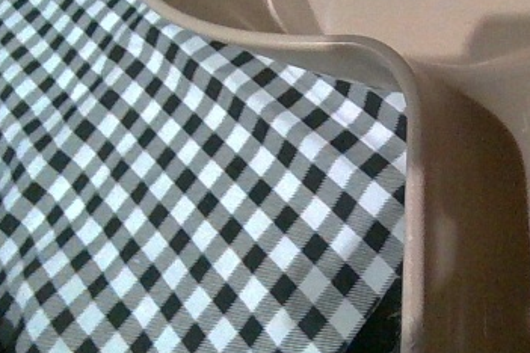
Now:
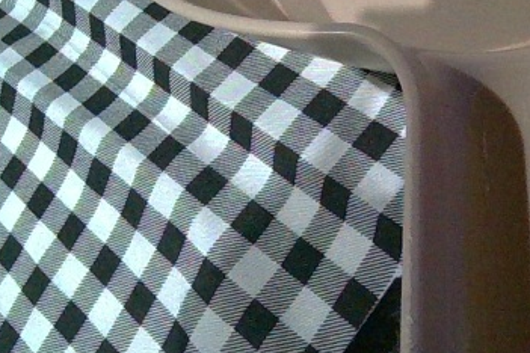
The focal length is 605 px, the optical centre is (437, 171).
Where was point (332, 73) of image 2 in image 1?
hidden
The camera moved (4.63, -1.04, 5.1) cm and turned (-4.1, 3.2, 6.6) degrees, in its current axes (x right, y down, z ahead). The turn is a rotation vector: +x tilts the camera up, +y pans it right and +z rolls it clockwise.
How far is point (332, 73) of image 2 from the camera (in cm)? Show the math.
Match in image 1: hidden, so can't triangulate
Estimated depth ≈ 18.3 cm
